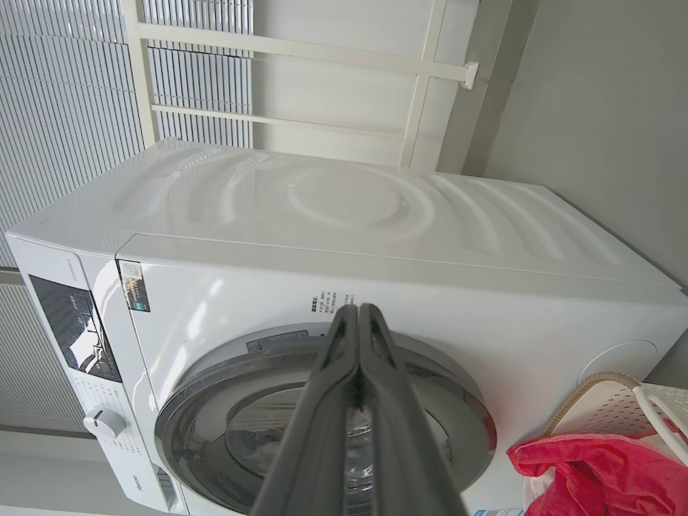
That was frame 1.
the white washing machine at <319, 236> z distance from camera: 44.7 cm.
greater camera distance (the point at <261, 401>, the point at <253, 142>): The point at <253, 142>.
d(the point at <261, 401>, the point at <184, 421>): 9.8 cm.
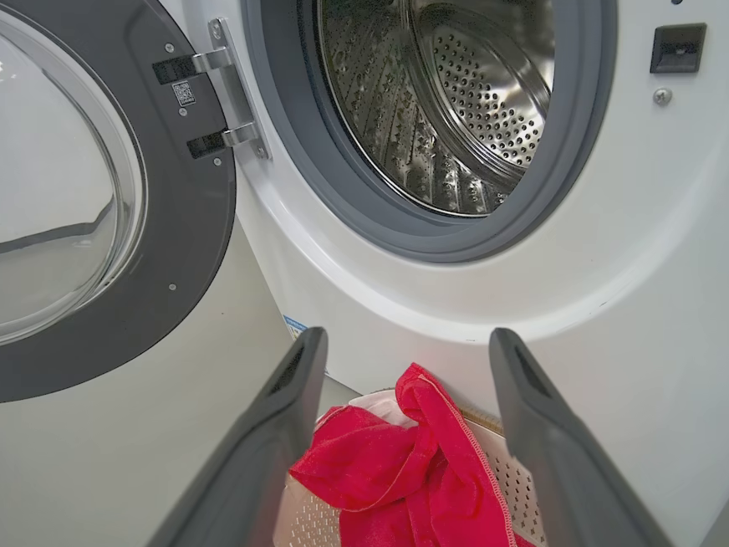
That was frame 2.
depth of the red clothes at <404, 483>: 40.3 cm.
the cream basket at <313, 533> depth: 42.9 cm.
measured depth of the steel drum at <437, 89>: 61.1 cm.
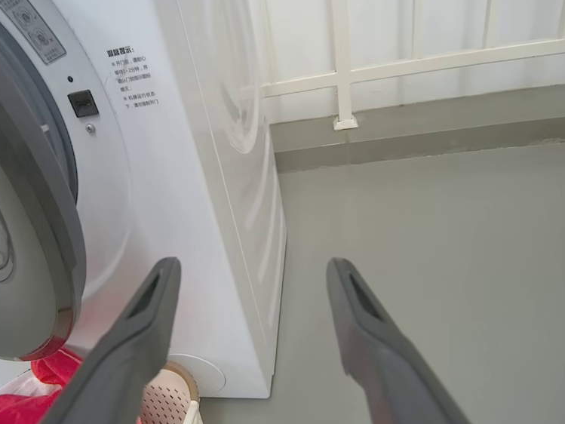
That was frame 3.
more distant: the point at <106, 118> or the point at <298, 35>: The point at <298, 35>.
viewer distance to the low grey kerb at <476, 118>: 111.4 cm.
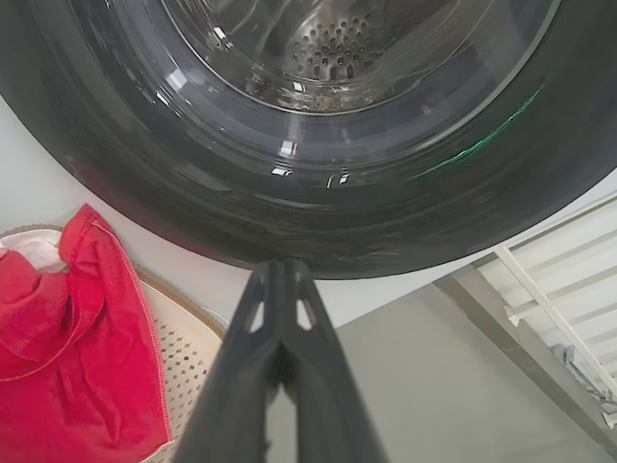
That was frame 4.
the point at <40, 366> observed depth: 37.4 cm.
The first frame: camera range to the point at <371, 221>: 49.9 cm.
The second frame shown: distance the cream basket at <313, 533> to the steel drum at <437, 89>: 60.3 cm.
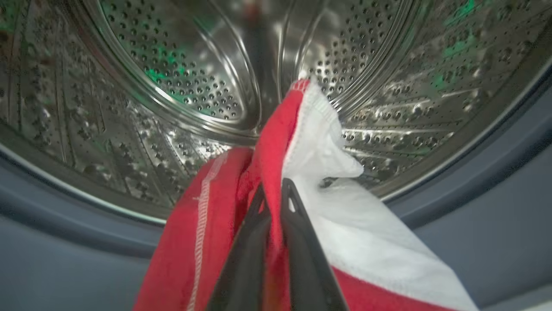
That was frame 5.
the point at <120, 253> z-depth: 13.9 cm.
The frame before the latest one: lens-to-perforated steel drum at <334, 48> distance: 36.1 cm.
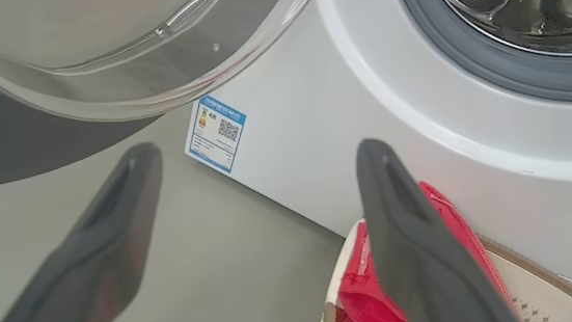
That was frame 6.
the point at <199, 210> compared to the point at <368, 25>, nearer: The point at <368, 25>.
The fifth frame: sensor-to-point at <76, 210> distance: 13.7 cm.
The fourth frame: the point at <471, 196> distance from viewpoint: 35.2 cm.
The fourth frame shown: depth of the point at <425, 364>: 119.0 cm.
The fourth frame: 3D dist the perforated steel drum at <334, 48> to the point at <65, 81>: 21.3 cm.
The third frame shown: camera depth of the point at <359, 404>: 53.0 cm.
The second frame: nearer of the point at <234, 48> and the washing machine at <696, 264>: The washing machine at <696, 264>.
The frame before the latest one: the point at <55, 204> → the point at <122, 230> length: 4.4 cm.
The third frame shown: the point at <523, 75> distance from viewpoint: 120.4 cm.
